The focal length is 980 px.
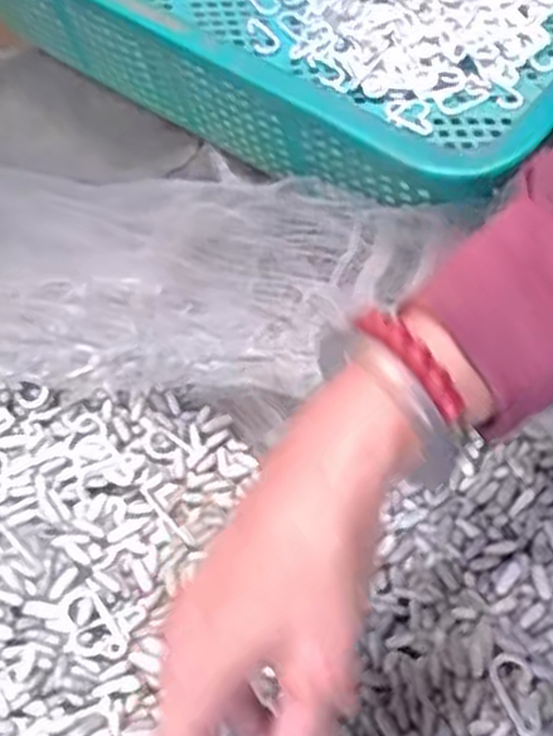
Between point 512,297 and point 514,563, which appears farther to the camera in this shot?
point 514,563

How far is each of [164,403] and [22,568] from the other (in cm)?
12.3

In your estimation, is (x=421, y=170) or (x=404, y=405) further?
(x=421, y=170)

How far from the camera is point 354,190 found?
548 millimetres

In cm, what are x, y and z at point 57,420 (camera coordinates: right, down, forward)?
(-11.1, 2.6, 51.4)

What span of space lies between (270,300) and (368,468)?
0.818 ft

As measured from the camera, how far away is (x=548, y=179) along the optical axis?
1.108ft

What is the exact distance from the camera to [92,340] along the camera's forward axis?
56.2 cm

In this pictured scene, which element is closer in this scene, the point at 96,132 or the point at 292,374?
the point at 292,374

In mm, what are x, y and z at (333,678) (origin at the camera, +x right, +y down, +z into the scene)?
(18, 94, 311)

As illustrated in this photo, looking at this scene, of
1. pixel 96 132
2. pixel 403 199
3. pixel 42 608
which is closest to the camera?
pixel 42 608

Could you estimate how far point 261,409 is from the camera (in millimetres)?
541

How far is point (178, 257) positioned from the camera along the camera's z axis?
1.829 ft

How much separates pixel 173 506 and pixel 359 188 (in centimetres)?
20.0

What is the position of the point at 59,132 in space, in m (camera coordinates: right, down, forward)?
(-0.150, -0.164, 0.682)

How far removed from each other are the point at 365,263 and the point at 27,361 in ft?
0.63

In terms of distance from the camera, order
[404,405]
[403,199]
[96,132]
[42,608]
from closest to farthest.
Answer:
[404,405] → [42,608] → [403,199] → [96,132]

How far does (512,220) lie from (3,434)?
289 millimetres

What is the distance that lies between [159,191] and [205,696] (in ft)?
1.20

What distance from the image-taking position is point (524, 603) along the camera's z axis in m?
0.46

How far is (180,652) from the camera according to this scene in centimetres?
31.2

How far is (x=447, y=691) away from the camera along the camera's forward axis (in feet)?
1.40

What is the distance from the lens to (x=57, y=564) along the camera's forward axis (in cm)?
45.8
